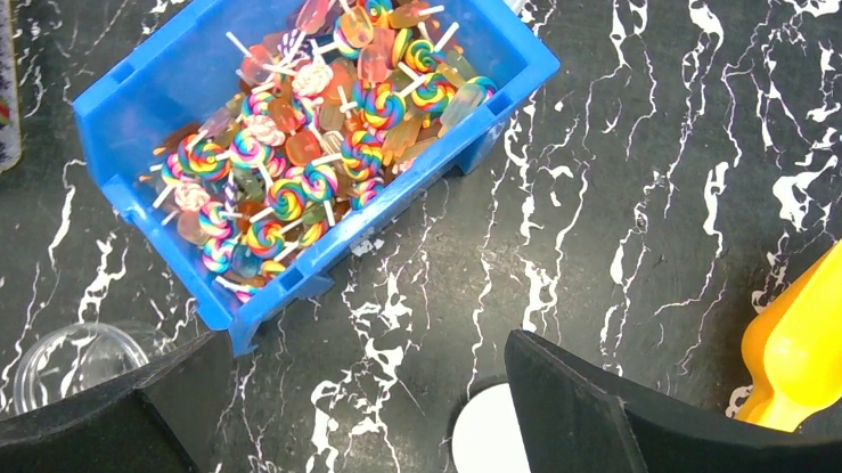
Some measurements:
- the yellow scoop depth along approach from the fingertips (cm): 8.1
- left/right shift for the yellow scoop (cm; use signs: + is right): 26.6
